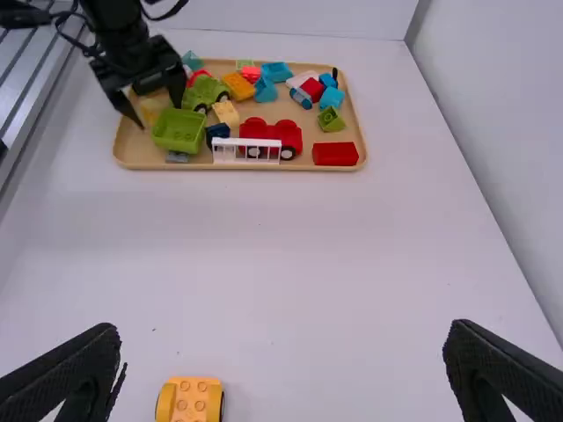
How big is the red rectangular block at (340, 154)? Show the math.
Real size ≈ 6.7 cm
Edge pixels: (312, 154), (357, 154)
Apparent size = 357 − 312 = 45 px
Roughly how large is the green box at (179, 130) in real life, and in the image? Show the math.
Real size ≈ 7.0 cm
Edge pixels: (154, 126), (204, 134)
Apparent size = √((204 − 154)² + (134 − 126)²) = 51 px
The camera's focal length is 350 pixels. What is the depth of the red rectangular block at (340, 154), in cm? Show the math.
Distance from the camera = focal length × real size / apparent size = 350 × 6.7 / 45 = 52.1 cm
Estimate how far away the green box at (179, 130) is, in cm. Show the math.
Distance from the camera = focal length × real size / apparent size = 350 × 7.0 / 51 = 48.0 cm
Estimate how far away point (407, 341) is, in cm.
39.0
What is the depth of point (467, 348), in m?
0.08
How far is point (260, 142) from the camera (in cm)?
48.1
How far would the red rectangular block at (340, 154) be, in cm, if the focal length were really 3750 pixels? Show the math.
Distance from the camera = focal length × real size / apparent size = 3750 × 6.7 / 45 = 558.3 cm
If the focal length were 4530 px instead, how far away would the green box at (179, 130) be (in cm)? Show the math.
Distance from the camera = focal length × real size / apparent size = 4530 × 7.0 / 51 = 621.8 cm
